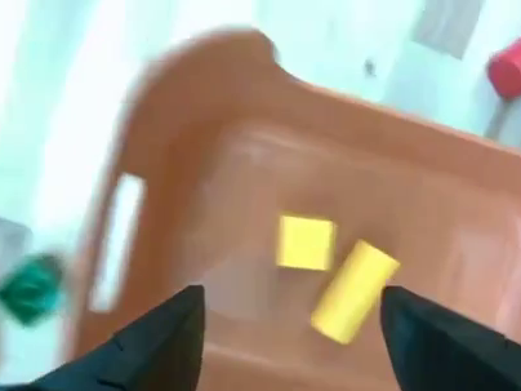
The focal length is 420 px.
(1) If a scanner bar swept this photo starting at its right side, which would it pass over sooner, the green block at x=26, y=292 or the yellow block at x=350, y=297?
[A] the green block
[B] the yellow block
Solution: [B]
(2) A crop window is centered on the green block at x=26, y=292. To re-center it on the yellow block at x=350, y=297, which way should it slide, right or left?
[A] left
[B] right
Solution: [B]
